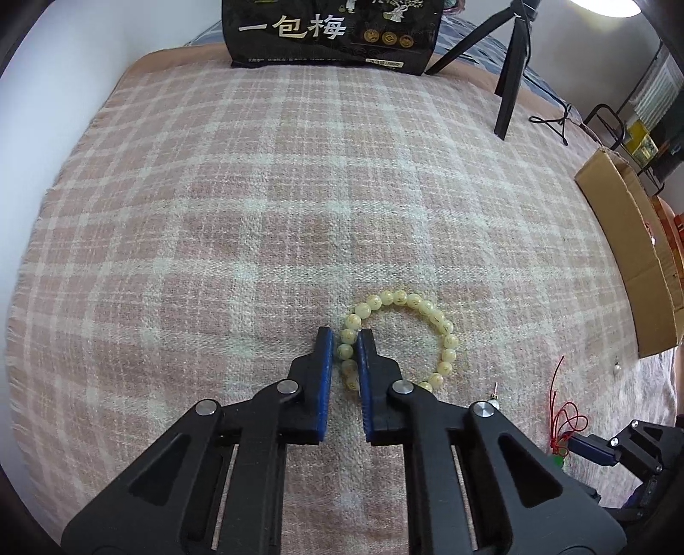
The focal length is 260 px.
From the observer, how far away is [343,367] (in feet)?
0.372

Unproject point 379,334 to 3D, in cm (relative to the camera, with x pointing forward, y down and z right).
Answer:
(12.4, 3.2, 1.8)

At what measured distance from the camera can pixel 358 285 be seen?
0.132 meters

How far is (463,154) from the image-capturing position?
0.189 metres

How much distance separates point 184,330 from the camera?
109 millimetres

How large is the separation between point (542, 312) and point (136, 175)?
1.004ft

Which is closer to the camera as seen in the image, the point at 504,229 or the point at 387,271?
the point at 387,271

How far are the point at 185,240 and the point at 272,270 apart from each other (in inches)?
2.15

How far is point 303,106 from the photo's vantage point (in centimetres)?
18.6

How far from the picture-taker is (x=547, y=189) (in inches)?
7.72

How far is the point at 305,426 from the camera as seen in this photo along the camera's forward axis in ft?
0.214

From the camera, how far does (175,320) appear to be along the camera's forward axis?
0.361 ft

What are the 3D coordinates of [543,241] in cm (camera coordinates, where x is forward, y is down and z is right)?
(16.6, -2.2, 16.1)

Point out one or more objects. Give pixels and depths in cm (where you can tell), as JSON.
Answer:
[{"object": "pink plaid blanket", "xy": [299, 192], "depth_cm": 15.0}, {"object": "cream bead bracelet", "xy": [432, 311]}]

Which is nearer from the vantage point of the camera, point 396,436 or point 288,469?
point 396,436

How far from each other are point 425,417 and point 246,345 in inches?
3.31

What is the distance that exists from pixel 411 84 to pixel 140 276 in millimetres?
302

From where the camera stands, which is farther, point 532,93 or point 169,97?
point 532,93
